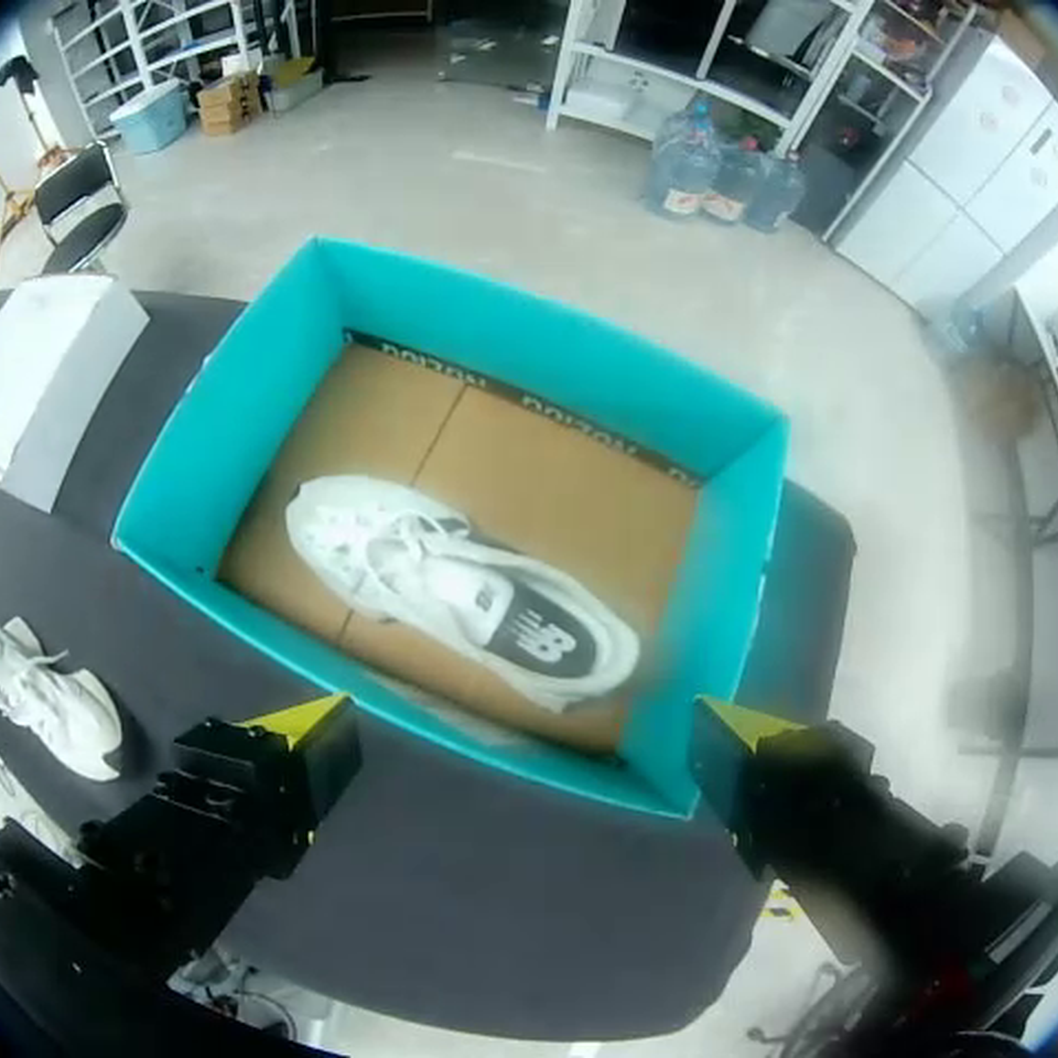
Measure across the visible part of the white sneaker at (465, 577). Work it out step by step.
True span ≈ 7.4 cm
Edge pixels: (434, 638), (484, 540)
Span in pixels = √((484 - 434)² + (638 - 540)²) = 110 px
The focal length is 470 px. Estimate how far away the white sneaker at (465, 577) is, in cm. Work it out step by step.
Depth = focal length × true span / span in pixels = 470 × 7.4 / 110 = 31.6 cm
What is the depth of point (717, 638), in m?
0.292
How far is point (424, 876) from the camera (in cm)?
32.1
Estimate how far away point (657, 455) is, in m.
0.422
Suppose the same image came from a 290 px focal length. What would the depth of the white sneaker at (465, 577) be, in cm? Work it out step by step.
Depth = focal length × true span / span in pixels = 290 × 7.4 / 110 = 19.5 cm
